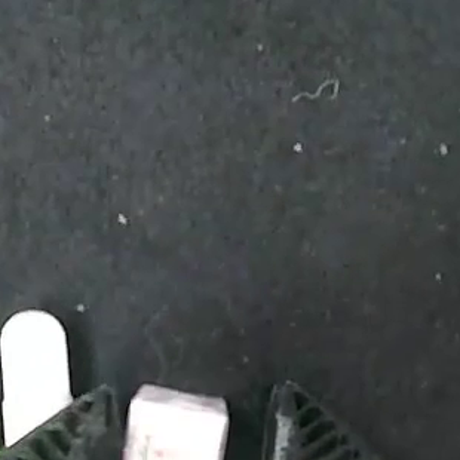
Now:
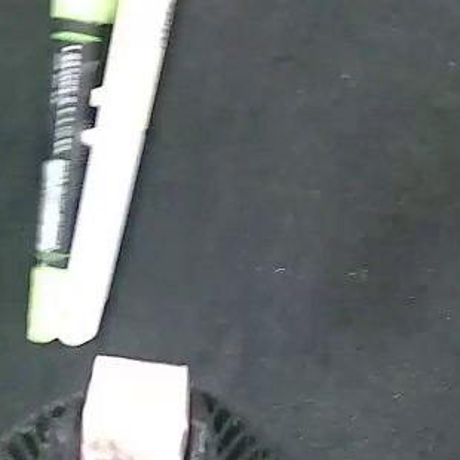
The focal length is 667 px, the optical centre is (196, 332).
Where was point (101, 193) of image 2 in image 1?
out of view
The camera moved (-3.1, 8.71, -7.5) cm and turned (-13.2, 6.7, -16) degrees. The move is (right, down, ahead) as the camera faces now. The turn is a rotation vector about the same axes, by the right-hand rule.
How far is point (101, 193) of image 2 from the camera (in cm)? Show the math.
In image 1: out of view, so can't triangulate
Estimated depth ≈ 21.1 cm
